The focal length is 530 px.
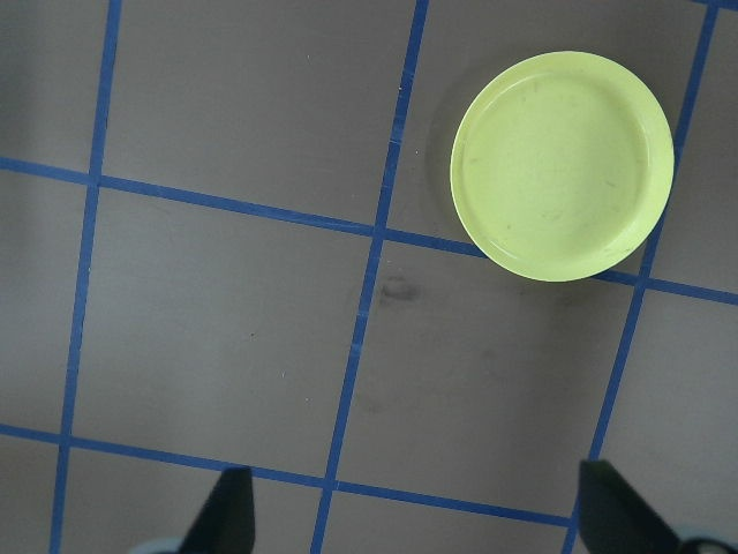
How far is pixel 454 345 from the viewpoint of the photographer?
47.9 cm

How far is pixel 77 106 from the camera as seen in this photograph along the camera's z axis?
1.441ft

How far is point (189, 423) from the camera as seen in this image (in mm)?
486

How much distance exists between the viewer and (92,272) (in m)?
0.46

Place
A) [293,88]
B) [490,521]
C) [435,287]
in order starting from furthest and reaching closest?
1. [490,521]
2. [435,287]
3. [293,88]

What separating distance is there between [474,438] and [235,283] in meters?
0.26

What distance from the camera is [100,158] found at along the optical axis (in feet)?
1.47

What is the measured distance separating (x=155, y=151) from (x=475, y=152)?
0.880 feet

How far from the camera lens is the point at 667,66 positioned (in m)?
0.44

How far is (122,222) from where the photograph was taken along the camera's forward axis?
0.46 meters

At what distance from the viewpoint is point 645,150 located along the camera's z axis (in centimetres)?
44.5

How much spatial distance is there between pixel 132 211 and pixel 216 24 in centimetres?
16.9

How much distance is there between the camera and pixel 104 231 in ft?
1.50

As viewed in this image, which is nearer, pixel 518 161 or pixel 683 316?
pixel 518 161

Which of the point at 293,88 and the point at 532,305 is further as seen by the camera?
the point at 532,305

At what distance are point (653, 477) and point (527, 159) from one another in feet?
1.06

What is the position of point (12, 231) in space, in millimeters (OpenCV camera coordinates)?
(-310, -38, 455)

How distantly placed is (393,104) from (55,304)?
340mm

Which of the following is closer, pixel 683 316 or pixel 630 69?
pixel 630 69

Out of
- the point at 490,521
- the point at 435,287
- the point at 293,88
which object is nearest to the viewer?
the point at 293,88

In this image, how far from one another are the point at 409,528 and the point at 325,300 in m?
0.23

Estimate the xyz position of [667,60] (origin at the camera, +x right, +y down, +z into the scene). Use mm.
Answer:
(244, -179, 441)

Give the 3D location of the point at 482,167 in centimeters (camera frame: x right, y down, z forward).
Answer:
(9.2, -9.1, 44.9)
